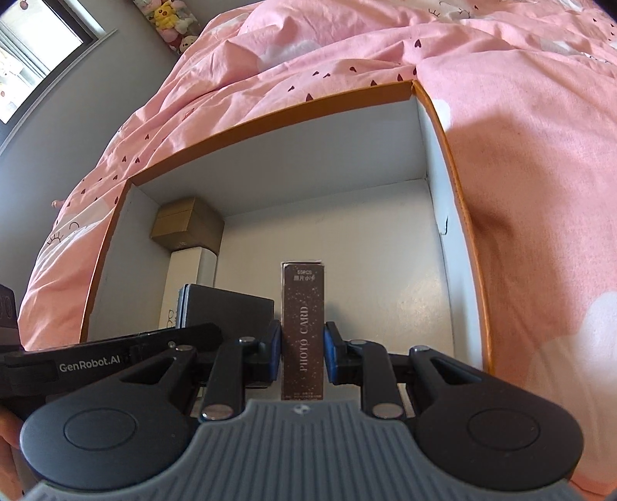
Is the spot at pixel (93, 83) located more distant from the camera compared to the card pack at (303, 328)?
yes

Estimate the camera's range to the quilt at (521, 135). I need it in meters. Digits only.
0.142

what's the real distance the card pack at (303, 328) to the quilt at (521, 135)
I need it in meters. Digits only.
0.190

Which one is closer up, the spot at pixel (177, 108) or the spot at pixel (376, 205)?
spot at pixel (376, 205)

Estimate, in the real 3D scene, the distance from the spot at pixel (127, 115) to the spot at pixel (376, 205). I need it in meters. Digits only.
1.690

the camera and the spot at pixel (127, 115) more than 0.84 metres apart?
yes

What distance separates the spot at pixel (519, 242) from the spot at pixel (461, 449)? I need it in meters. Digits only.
0.134

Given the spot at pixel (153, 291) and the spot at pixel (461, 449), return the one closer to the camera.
spot at pixel (461, 449)

